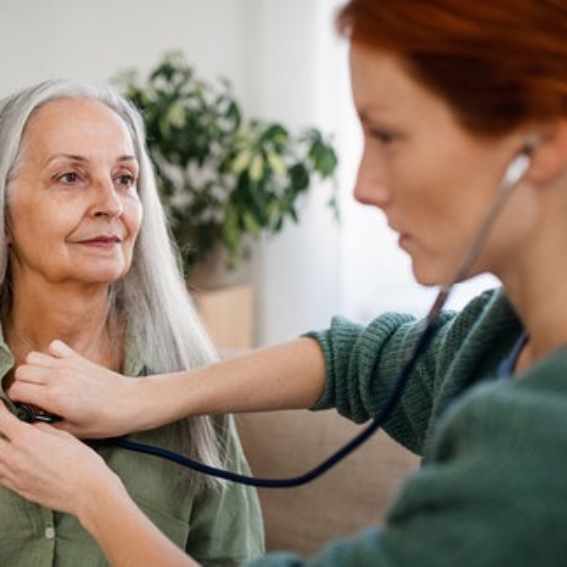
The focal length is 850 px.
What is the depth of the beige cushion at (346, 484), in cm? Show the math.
Edges: (247, 462), (419, 462)
Actual size ≈ 34.6 cm
Size in pixels = 419 − 247 = 172 px
Distance = focal length × actual size / size in pixels = 850 × 34.6 / 172 = 171.0 cm
